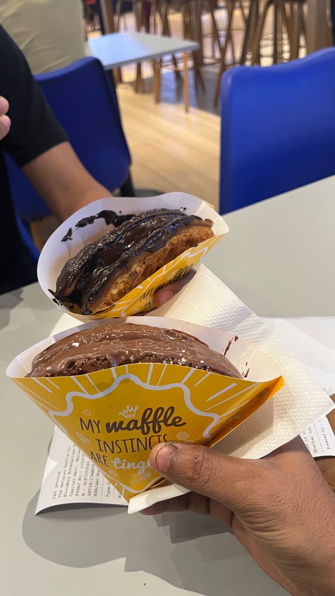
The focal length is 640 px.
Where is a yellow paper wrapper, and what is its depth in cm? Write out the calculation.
Pixel: (150, 402)
Endpoints: (47, 414), (281, 385)
Apparent span = √((281 − 47)² + (414 − 385)²) = 236 px
Physical span ≈ 16.4 cm
Depth = focal length × physical span ÷ apparent span = 640 × 16.4 ÷ 236 = 44.5 cm
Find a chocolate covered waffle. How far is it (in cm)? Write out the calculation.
Pixel: (127, 351)
Endpoints: (33, 360), (222, 355)
Apparent span = √((222 − 33)² + (360 − 355)²) = 189 px
Physical span ≈ 13.1 cm
Depth = focal length × physical span ÷ apparent span = 640 × 13.1 ÷ 189 = 44.4 cm
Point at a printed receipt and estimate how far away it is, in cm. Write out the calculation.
Pixel: (73, 478)
Endpoints: (47, 460), (126, 504)
Apparent span = √((126 − 47)² + (504 − 460)²) = 90 px
Physical span ≈ 7.5 cm
Depth = focal length × physical span ÷ apparent span = 640 × 7.5 ÷ 90 = 53.3 cm
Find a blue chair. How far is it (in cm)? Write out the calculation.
Pixel: (83, 130)
Endpoints: (29, 248), (100, 63)
Apparent span = √((100 − 29)² + (248 − 63)²) = 198 px
Physical span ≈ 42.1 cm
Depth = focal length × physical span ÷ apparent span = 640 × 42.1 ÷ 198 = 136.1 cm
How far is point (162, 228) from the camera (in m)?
0.544
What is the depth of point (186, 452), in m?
0.437
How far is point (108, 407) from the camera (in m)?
0.424
